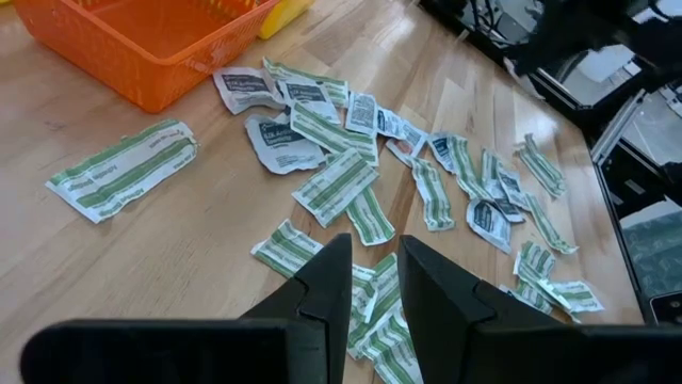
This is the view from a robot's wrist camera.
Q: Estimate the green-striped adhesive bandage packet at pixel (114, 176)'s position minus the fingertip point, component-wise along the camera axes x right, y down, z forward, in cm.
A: [-14.3, -3.0, 8.9]
